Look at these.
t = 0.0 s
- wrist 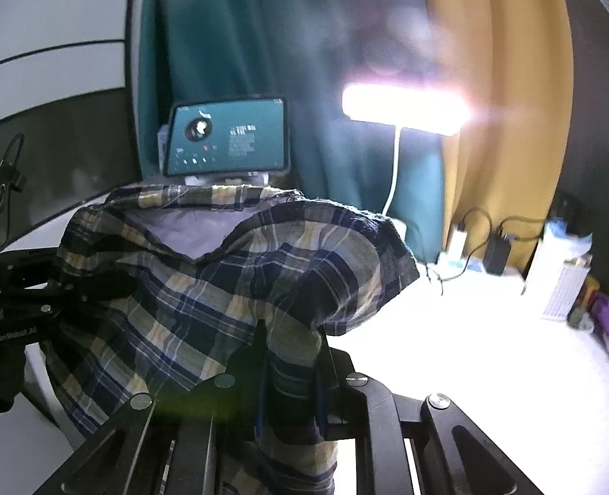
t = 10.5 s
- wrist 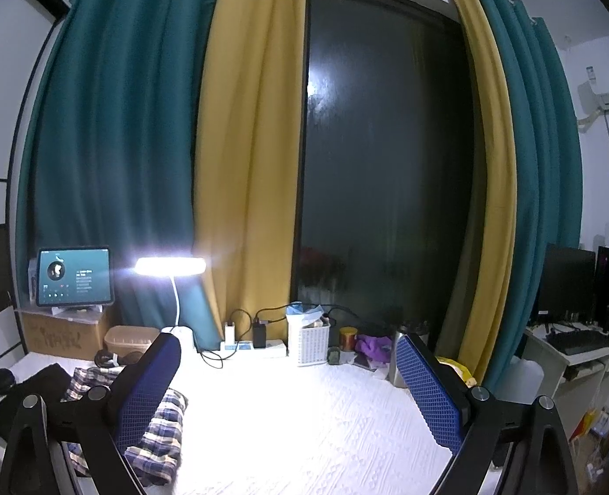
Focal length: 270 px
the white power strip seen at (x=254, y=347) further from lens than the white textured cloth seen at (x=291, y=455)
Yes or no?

yes

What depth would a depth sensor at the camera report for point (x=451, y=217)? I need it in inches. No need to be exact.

about 34 in

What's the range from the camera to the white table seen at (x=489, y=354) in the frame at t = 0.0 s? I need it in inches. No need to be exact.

about 11 in

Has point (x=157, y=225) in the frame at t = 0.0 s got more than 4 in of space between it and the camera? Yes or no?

yes

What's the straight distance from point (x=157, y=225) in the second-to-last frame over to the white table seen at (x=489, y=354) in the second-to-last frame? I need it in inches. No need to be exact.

about 16 in

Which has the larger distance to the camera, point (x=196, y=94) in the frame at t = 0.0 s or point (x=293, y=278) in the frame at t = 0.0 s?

point (x=196, y=94) in the frame at t = 0.0 s

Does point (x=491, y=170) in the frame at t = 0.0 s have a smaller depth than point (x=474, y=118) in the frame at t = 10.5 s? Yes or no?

yes

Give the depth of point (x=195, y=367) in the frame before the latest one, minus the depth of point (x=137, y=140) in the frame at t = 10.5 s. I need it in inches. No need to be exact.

-18 in

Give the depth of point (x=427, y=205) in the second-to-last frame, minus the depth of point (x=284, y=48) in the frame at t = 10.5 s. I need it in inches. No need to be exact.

-5 in

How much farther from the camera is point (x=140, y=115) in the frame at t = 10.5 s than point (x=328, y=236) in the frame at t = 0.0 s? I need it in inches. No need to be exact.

17 in

